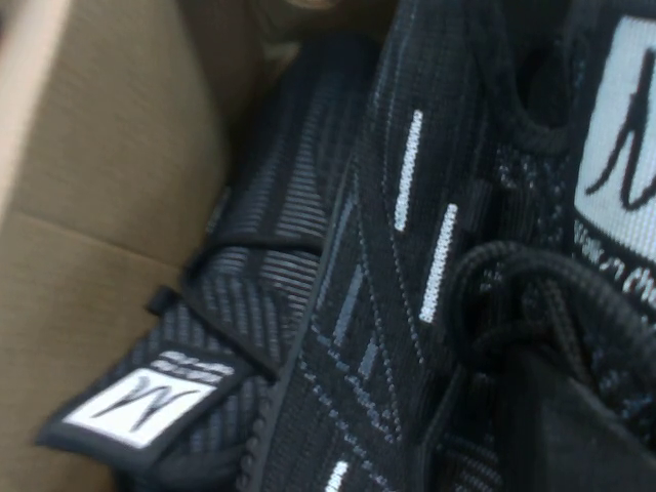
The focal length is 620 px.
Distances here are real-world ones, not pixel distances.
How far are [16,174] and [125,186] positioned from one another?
0.04 metres

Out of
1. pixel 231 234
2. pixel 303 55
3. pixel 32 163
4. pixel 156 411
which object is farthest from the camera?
pixel 303 55

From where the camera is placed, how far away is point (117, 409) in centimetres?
16.7

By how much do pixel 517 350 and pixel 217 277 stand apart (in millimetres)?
132

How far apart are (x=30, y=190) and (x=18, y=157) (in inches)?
0.39

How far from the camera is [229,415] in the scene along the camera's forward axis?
17.5 cm

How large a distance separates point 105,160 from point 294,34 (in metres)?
0.13

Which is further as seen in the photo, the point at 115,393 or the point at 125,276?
the point at 125,276

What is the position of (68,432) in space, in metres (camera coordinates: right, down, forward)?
(-0.065, 0.043, 0.158)

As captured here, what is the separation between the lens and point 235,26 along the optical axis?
0.28 meters

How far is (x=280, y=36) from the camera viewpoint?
29.8 centimetres

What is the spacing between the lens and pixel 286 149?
0.23m

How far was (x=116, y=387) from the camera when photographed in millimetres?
175

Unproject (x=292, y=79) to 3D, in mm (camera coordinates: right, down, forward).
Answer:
(-13, -71, 246)

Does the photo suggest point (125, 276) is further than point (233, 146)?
No

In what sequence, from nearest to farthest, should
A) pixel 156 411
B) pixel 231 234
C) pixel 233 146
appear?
pixel 156 411 → pixel 231 234 → pixel 233 146

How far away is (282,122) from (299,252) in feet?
0.20

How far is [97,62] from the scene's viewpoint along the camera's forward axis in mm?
206

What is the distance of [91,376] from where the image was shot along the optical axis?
22.0cm

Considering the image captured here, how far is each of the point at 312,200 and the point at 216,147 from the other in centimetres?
7.3

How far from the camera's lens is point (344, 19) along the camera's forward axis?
280 mm

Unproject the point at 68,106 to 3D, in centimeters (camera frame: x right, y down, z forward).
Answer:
(-8.1, -4.8, 19.7)

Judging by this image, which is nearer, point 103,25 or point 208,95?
point 103,25
